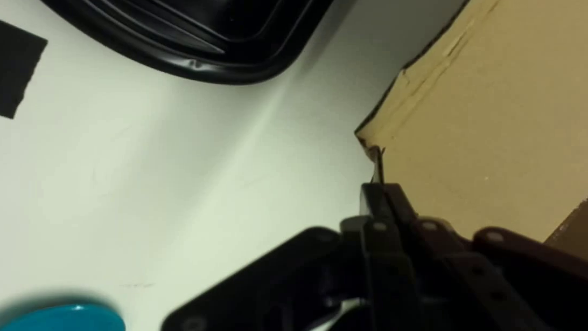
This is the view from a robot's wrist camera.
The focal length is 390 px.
| farther-by the spot at (515, 225) vs the spot at (387, 228) | 4.9 inches. |
| the spot at (315, 50)/the spot at (345, 253) closer to camera | The spot at (345, 253). |
| the spot at (252, 185) z distance from camera | 12.6 inches. |
| the spot at (296, 55) observed depth | 9.2 inches. |
| direct distance the spot at (515, 225)–the spot at (315, 50) | 6.9 inches. |
| depth at the spot at (46, 150) | 9.5 inches. |
